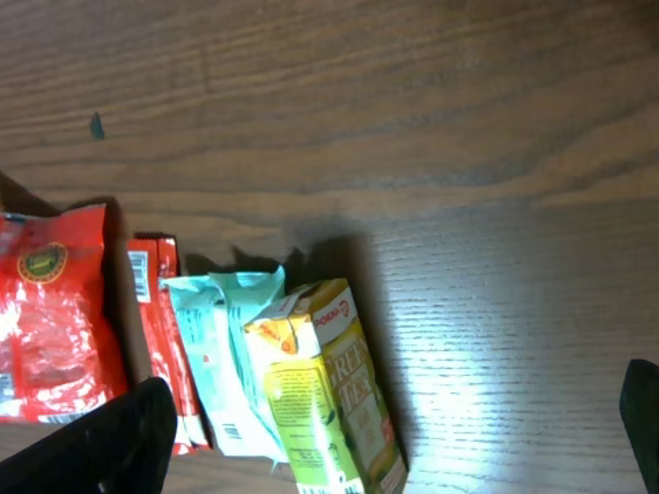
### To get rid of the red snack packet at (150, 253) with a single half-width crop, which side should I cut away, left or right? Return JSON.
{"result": "left"}

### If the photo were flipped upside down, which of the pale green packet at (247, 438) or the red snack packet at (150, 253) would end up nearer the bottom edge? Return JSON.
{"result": "the red snack packet"}

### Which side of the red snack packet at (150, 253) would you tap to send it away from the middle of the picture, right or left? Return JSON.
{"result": "right"}

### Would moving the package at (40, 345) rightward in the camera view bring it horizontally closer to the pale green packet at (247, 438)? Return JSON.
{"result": "yes"}

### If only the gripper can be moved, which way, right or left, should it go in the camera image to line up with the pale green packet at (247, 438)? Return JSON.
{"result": "left"}

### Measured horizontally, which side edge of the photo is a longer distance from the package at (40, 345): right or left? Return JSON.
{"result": "right"}

